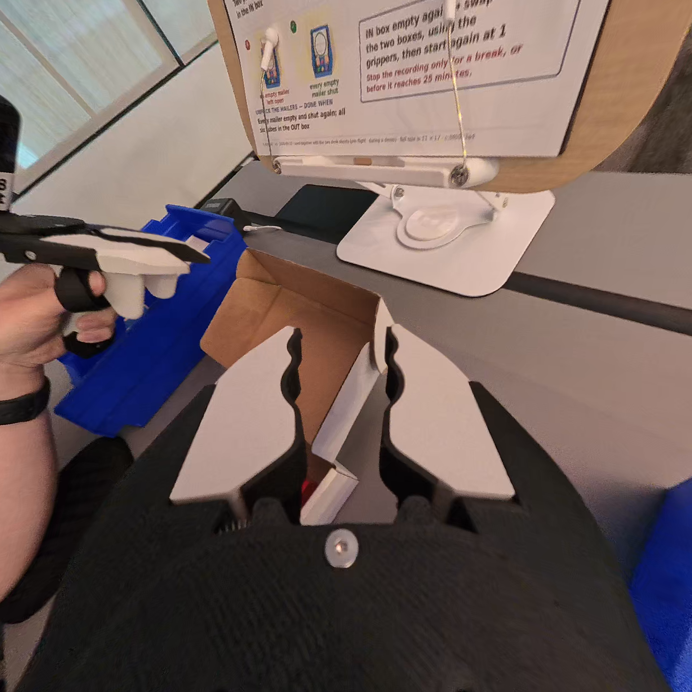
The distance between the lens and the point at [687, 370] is 20 cm.
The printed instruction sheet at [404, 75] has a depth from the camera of 18 cm.
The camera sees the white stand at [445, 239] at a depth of 34 cm.
